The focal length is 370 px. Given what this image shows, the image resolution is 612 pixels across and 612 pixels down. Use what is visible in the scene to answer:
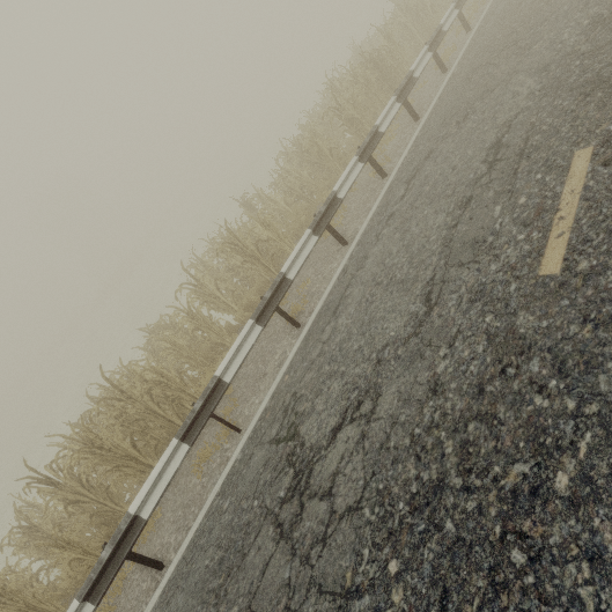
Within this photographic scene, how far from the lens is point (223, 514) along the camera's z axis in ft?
15.8

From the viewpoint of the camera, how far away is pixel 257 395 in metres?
6.36

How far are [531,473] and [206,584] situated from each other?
3.68 metres

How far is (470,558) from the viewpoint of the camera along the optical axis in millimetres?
2541

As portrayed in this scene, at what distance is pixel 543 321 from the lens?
3159 mm

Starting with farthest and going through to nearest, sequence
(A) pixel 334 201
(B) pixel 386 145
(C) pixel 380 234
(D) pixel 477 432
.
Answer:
(B) pixel 386 145
(A) pixel 334 201
(C) pixel 380 234
(D) pixel 477 432

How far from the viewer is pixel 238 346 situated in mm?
5801

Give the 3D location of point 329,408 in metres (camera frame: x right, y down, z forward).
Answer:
(0.28, 1.22, 4.50)

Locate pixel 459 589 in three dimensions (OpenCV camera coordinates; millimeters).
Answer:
(993, 1825, 2481)

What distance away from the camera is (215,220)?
2848 cm

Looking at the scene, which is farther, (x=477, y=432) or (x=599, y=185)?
(x=599, y=185)

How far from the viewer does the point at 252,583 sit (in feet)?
12.3

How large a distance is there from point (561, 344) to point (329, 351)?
9.50ft

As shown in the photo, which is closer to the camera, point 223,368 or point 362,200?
point 223,368

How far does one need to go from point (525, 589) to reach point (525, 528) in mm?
322

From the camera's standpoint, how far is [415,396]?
12.0 feet

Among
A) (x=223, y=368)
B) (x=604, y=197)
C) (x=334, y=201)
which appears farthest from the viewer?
(x=334, y=201)

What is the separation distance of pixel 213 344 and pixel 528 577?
756 cm

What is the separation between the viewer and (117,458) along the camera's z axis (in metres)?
6.27

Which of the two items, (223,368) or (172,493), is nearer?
(223,368)

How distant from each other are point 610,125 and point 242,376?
21.3 feet
